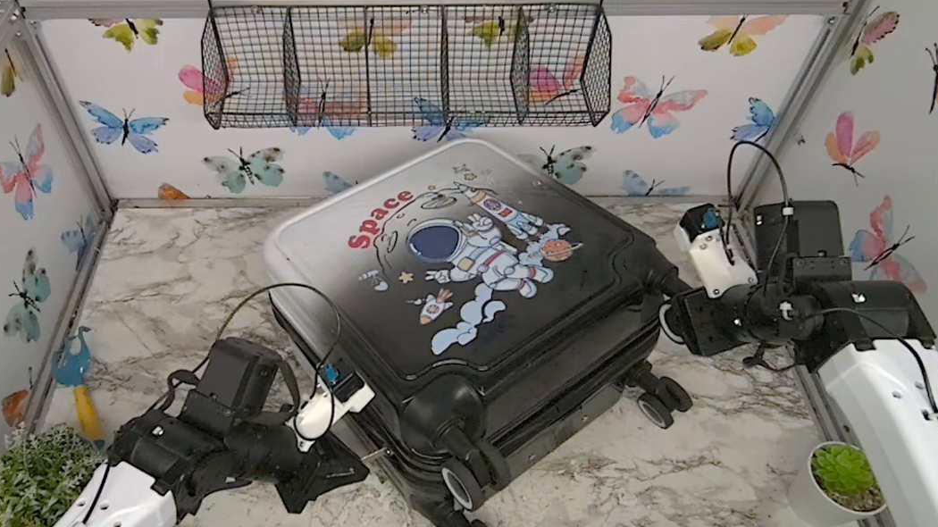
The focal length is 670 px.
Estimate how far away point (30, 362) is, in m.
1.05
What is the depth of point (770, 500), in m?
0.89
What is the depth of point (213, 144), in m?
1.18
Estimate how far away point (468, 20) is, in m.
0.94
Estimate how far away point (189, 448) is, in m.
0.55
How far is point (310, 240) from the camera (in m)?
0.87
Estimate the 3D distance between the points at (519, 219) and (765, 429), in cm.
47.4
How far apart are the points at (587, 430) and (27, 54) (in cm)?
96.7
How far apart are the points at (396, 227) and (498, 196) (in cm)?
14.4
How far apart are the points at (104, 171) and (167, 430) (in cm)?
79.7
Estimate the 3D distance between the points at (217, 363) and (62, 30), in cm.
68.4
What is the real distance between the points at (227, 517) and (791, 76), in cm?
106.9
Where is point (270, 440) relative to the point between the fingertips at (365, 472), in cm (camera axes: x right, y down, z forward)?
-8.9, -5.9, -9.0
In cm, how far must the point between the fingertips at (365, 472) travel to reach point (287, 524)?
19.8
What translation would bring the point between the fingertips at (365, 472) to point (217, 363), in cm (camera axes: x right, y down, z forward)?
-12.8, -14.0, -13.4
